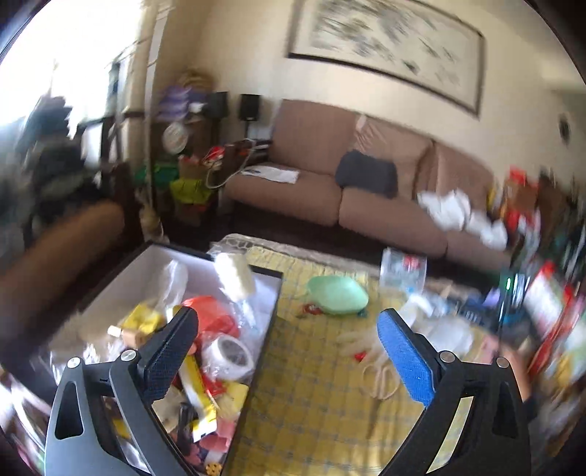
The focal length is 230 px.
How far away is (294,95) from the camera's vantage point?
152.7 cm

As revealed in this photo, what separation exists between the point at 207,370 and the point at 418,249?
113.3 centimetres

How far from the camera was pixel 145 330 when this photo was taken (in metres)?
0.25

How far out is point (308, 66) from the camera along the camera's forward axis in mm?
1391

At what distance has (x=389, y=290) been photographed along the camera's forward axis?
556 mm

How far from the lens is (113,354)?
0.668 feet

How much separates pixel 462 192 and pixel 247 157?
1.50 m

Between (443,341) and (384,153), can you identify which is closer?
(443,341)

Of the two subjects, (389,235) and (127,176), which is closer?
(127,176)

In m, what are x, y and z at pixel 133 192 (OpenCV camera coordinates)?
(-0.636, -0.207, 0.753)

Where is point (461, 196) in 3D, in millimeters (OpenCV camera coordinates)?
(1184, -318, 1182)

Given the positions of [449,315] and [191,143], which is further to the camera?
[191,143]

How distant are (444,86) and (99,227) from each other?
240.9cm

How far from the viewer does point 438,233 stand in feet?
3.40

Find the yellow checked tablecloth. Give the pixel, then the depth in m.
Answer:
[322,403], 0.289 m

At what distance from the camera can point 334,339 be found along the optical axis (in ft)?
1.33

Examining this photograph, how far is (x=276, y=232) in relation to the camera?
123.5 centimetres

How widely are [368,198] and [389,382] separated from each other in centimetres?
104.8
